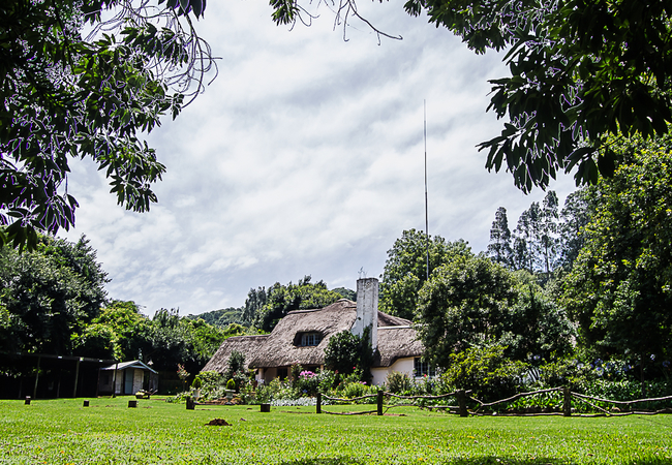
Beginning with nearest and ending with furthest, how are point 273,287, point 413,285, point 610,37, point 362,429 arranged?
point 610,37, point 362,429, point 413,285, point 273,287

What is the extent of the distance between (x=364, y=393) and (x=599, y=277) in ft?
41.0

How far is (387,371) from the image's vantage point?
28938 mm

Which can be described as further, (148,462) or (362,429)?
(362,429)

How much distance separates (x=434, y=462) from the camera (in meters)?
5.16

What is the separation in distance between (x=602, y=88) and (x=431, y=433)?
6787 millimetres

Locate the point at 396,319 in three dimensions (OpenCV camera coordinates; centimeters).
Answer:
(471, 680, 3519)

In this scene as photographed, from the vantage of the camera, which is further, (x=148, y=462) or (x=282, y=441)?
(x=282, y=441)

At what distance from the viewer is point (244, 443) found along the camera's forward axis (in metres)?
6.84

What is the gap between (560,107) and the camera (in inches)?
136

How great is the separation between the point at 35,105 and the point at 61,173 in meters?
0.95

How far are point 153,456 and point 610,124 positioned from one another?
20.1 feet

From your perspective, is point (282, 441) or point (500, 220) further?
point (500, 220)

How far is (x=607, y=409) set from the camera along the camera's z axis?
13305 mm

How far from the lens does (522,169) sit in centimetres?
381

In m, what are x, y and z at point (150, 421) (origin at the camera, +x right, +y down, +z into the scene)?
(-4.57, 4.64, 11.12)

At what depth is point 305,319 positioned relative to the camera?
36562mm

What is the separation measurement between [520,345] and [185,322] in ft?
137

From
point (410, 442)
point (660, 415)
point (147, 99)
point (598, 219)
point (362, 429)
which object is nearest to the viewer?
point (147, 99)

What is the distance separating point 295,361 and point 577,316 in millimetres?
19414

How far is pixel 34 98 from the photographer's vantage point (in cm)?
462

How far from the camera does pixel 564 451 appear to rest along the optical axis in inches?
234

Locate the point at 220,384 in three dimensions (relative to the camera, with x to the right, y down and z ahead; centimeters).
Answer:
(-750, 993, 2941)
